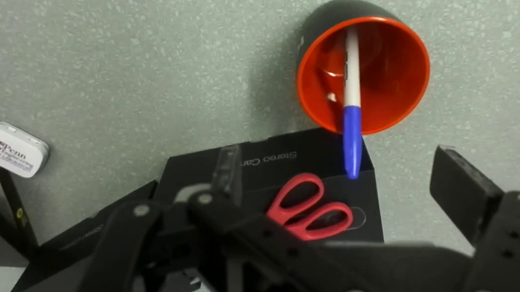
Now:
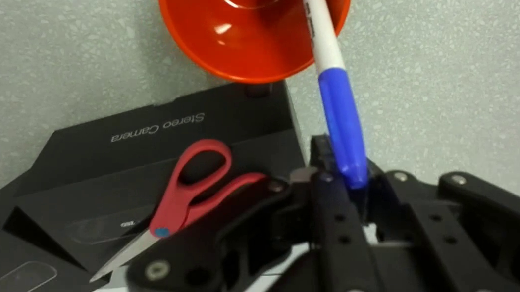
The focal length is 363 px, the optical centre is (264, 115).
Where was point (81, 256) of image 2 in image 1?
hidden
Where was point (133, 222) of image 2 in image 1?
hidden
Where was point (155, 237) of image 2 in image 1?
hidden
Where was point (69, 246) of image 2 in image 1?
hidden
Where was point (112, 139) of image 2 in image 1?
[221, 166]
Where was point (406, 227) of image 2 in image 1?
on the gripper
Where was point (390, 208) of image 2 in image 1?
on the gripper
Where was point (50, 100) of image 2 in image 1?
[172, 133]
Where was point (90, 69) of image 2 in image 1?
[208, 111]
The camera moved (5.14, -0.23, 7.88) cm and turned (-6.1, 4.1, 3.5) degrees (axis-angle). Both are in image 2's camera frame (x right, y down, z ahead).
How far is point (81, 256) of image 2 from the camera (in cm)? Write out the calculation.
Match in image 1: hidden, so can't triangulate
Depth: about 29.7 cm
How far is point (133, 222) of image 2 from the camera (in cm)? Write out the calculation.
Match in image 1: hidden, so can't triangulate
Depth: about 27.6 cm
